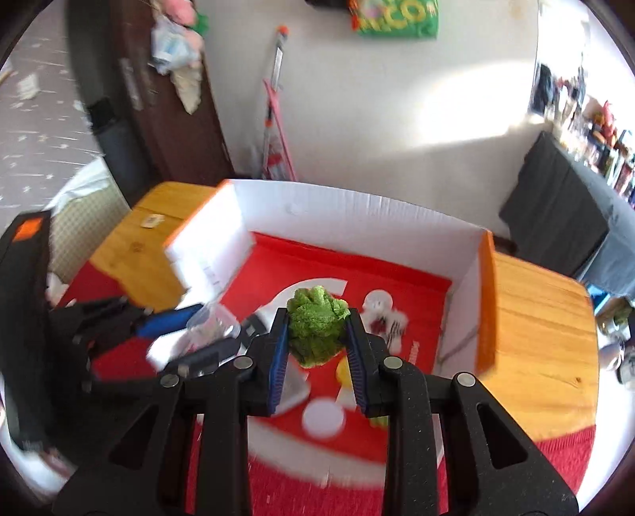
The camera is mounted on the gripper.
Prompt: Let me know the depth of the point at (308, 407). [meters]
Response: 0.186 meters.

Prompt: How much distance separates the camera from the point at (428, 252)? [meters]
Response: 0.227 meters.

Prompt: Quick one: the point at (288, 95) nearer the lens than the point at (244, 263)? Write 1 for yes and 0 for no.
Response: 0

Prompt: distance camera the point at (279, 171)
[meters]
Response: 1.496 meters.

